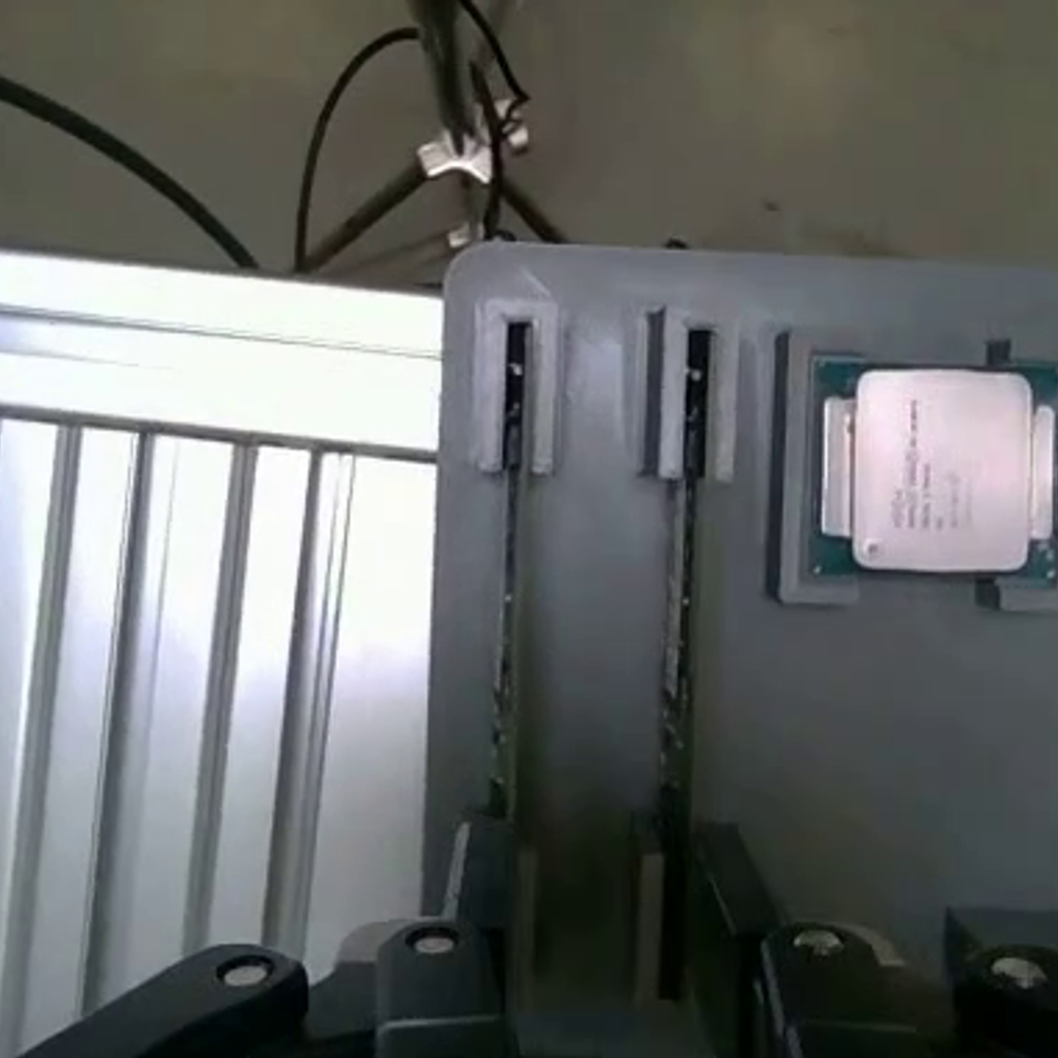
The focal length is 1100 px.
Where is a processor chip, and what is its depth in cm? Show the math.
Location: (945, 487)
Edge pixels: (944, 370), (944, 570)
Size in pixels = 570 - 370 = 200 px
Physical size: about 4.2 cm
Depth = focal length * physical size / size in pixels = 1100 * 4.2 / 200 = 23.1 cm
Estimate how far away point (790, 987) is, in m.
0.091
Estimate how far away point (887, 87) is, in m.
1.105
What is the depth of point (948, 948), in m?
0.241
